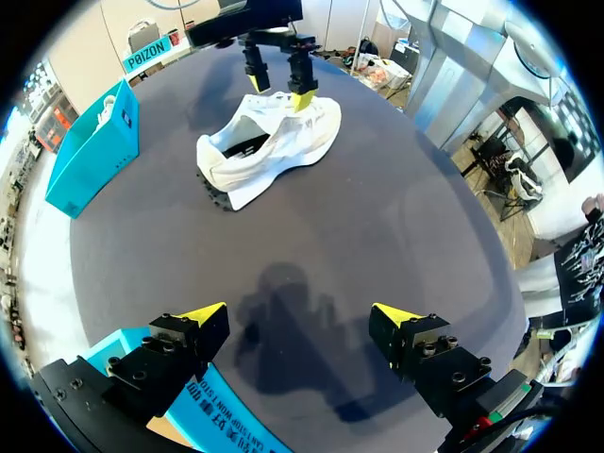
What depth would a depth sensor at the camera report for the spot at pixel (341, 174)? I need it in centimetres.
=> 33.7 cm
Range to the spot at pixel (373, 291)? I need it in centimetres.
=> 27.5 cm
Tell me which of the spot at pixel (386, 96) and the spot at pixel (256, 172) is more distant from the lens.
=> The spot at pixel (386, 96)
Please report the distance between the lens and the spot at pixel (209, 226). I need it in centimetres.
=> 29.6 cm
In this picture, how far from the camera is the spot at pixel (261, 69)? I need it in centimetres.
=> 20.9 cm
